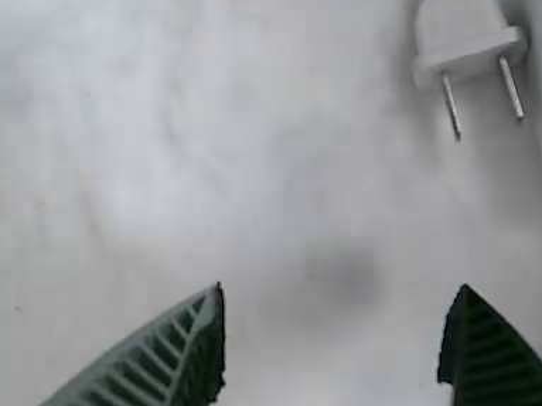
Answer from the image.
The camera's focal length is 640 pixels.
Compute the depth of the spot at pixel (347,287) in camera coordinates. approx. 0.138 meters
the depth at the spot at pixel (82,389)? approx. 0.092 meters
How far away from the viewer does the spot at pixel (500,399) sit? approx. 0.098 meters
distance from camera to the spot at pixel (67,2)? approx. 0.143 meters
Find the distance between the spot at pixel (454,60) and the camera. approx. 0.125 meters
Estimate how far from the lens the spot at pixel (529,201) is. approx. 0.133 meters
